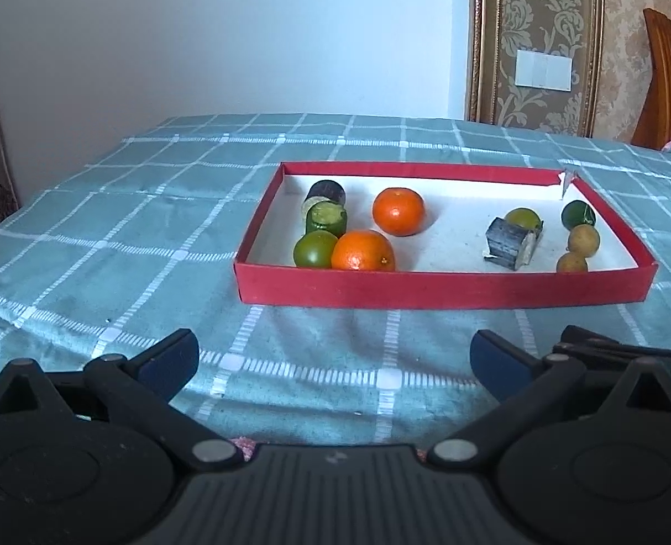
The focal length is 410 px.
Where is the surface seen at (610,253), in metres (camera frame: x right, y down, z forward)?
(0.248, -0.011, 0.312)

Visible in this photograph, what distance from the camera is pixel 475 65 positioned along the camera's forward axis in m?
0.80

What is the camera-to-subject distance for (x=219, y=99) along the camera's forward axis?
0.89 meters

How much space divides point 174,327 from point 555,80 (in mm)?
1016

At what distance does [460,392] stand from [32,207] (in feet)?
1.68

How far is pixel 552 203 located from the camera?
0.40 meters

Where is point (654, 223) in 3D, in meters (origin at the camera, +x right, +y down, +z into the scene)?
(0.368, -0.046, 0.369)

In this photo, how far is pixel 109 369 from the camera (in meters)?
0.09

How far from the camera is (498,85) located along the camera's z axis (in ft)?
2.75

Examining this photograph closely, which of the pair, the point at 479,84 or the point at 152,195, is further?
the point at 479,84

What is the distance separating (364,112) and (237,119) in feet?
1.16

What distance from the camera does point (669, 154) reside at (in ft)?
2.04

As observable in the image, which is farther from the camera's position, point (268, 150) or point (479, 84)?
point (479, 84)

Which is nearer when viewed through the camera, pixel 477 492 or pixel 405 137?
pixel 477 492

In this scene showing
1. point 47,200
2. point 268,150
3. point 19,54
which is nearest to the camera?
point 47,200

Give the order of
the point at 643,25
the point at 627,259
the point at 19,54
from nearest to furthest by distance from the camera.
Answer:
1. the point at 627,259
2. the point at 19,54
3. the point at 643,25

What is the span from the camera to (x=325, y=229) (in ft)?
1.01

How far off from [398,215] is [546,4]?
84.1cm

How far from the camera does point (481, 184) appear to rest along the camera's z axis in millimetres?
404

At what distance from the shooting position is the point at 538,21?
75.6 cm

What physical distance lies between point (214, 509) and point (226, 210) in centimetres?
36.9

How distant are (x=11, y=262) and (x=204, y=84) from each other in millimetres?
703

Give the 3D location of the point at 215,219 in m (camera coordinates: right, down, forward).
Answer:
(-0.115, -0.049, 0.380)
